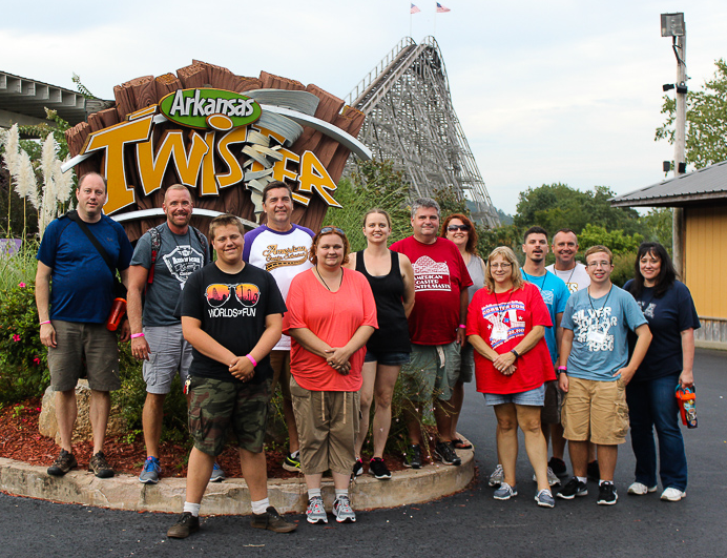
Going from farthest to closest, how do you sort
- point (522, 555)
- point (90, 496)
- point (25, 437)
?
point (25, 437), point (90, 496), point (522, 555)

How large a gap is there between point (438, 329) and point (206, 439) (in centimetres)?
184

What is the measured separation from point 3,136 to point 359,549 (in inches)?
275

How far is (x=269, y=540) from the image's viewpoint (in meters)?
3.38

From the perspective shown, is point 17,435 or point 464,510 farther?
point 17,435

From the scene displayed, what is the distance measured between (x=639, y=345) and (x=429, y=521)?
5.98 ft

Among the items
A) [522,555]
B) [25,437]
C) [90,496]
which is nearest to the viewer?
[522,555]

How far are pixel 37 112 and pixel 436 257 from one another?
28968 millimetres

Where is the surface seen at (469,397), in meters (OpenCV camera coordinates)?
(1.43, 1.61, 8.23)

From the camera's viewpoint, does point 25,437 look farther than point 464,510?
Yes

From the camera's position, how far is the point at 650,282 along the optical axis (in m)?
4.36

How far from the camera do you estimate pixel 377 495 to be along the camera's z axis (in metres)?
4.00

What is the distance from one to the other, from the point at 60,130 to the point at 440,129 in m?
32.2

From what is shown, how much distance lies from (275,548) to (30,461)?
212cm

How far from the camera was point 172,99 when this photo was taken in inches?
228

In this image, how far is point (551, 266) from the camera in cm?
501

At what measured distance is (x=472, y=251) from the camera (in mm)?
4998

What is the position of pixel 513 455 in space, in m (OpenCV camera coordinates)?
(1.03, 1.22, 4.19)

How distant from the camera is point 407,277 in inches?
165

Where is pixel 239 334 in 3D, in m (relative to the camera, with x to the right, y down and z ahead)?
(-0.70, 0.31, 3.42)

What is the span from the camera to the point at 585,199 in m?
72.7

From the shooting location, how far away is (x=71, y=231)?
13.1 ft
